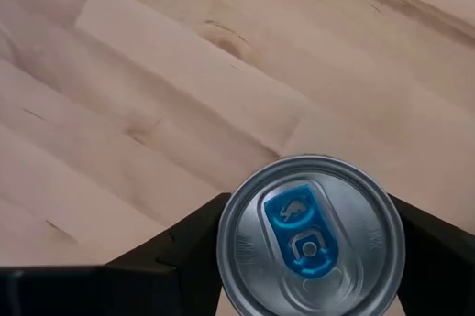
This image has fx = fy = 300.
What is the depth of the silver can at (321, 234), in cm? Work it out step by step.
Physical size ≈ 5.1 cm
Edges: (218, 236), (402, 234)
Apparent size = √((402 - 218)² + (236 - 234)²) = 184 px
Distance from the camera = focal length · physical size / apparent size = 300 · 5.1 / 184 = 8.3 cm
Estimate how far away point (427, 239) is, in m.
0.073
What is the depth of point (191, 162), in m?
0.221
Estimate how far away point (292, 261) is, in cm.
7.7
